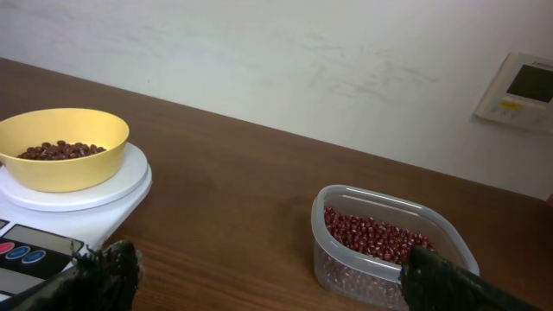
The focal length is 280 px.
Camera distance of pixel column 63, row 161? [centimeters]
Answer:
25.1 cm
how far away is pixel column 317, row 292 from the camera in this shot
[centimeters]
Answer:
29.0 cm
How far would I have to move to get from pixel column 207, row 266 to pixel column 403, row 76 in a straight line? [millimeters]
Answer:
495 mm
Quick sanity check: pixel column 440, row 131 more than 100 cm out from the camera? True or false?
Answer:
false
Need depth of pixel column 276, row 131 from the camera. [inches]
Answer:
24.7 in
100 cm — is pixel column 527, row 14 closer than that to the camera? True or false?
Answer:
true
